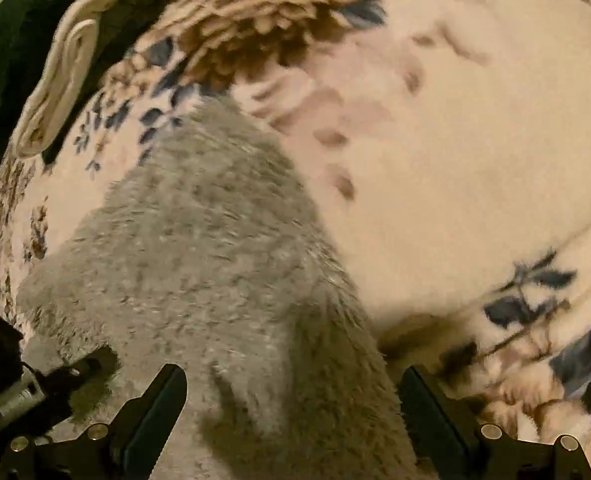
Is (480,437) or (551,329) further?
(551,329)

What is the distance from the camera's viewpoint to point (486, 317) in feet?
0.358

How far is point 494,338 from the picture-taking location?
0.108 metres

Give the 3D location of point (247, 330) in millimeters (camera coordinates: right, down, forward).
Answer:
(-24, 45, 147)

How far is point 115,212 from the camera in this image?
0.187 meters

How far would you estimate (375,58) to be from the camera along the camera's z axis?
0.121 metres

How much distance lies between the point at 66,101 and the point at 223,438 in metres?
0.363

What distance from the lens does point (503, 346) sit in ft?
0.348

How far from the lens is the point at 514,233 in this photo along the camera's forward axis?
0.336 ft

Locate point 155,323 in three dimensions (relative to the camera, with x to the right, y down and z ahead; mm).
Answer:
(-88, 50, 170)

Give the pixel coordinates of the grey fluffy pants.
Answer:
[206,265]

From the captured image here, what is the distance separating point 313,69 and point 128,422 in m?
0.162

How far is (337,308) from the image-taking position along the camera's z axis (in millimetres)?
130

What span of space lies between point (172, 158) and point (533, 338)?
212 millimetres

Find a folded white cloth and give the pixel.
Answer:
(66, 62)

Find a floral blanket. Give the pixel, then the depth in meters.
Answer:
(468, 136), 0.108 meters

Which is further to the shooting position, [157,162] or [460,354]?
[157,162]

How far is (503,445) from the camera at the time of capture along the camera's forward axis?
0.053 meters

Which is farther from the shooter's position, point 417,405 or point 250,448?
point 250,448

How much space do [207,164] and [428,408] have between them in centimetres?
15.1
